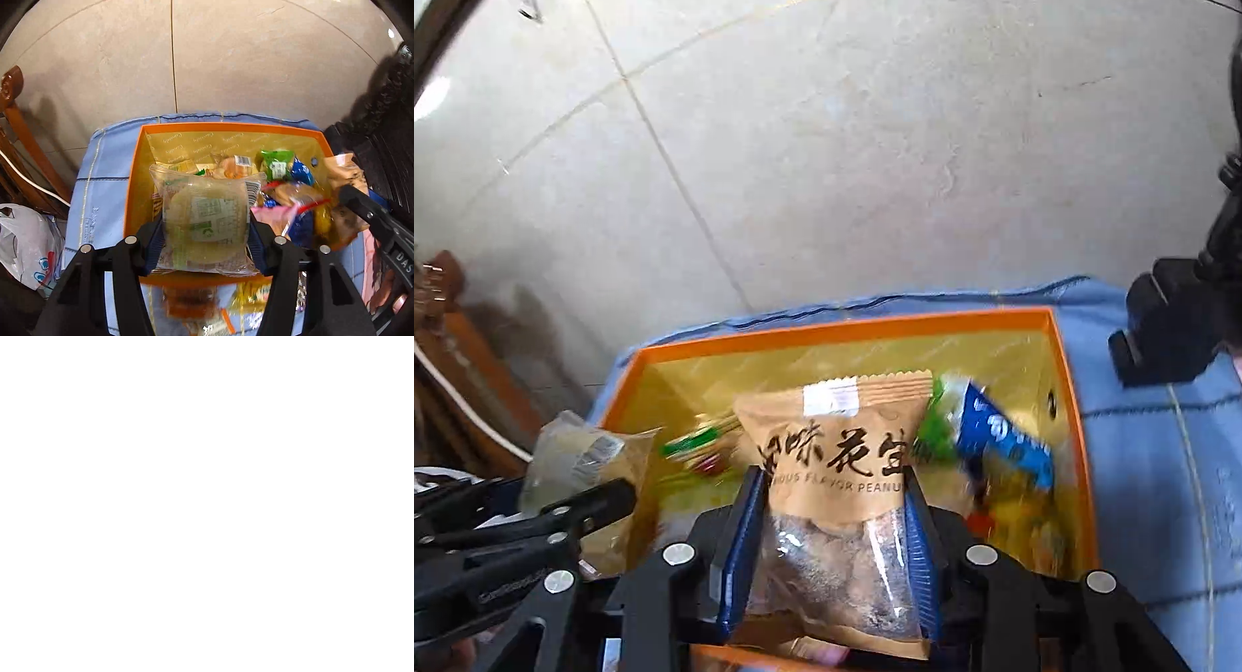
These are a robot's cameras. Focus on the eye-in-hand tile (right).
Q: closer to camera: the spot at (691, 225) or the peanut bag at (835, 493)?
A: The peanut bag at (835, 493)
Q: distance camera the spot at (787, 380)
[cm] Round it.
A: 34 cm
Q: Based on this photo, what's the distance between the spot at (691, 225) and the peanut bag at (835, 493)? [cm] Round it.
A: 35 cm
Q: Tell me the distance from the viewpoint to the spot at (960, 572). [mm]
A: 69 mm
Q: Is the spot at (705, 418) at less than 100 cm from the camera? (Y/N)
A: Y
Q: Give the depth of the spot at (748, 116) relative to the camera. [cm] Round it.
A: 30 cm
